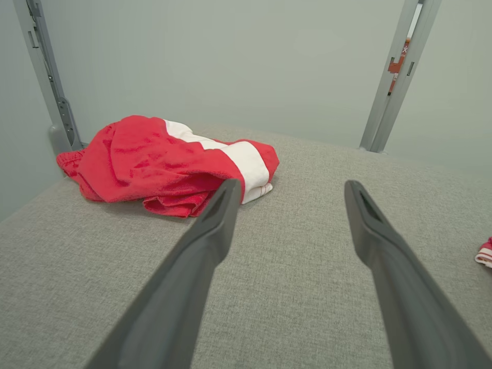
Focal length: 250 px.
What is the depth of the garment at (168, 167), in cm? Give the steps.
Physical span ≈ 23.2 cm
Endpoints: (81, 150), (272, 188)
Span in the image = √((272 − 81)² + (188 − 150)²) = 195 px
Distance = focal length × physical span / span in the image = 250 × 23.2 / 195 = 29.7 cm
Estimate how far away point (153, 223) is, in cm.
24.7
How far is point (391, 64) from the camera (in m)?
0.655
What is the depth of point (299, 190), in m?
0.315
